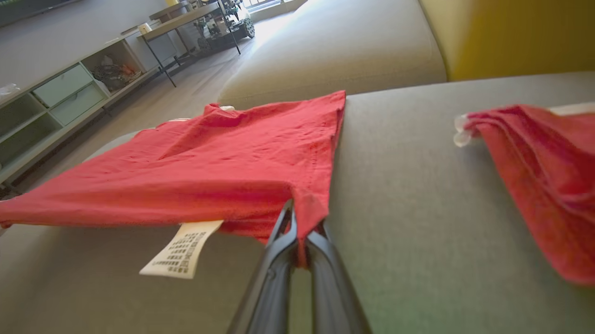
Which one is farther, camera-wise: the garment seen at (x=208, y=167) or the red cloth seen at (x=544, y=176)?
The garment, I'd say.
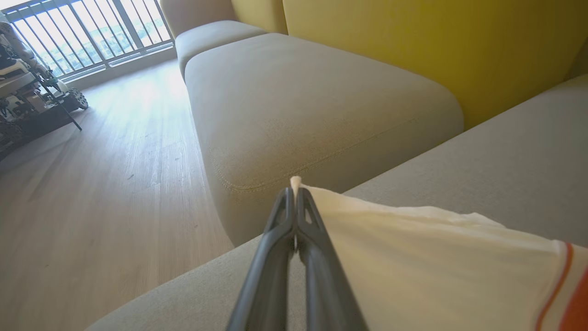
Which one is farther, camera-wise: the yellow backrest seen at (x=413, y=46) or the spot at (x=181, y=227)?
The spot at (x=181, y=227), I'd say.
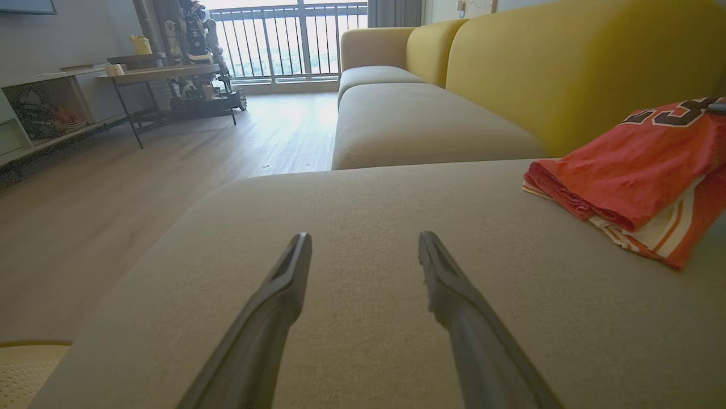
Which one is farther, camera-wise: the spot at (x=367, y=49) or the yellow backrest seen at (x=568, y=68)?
The spot at (x=367, y=49), I'd say.
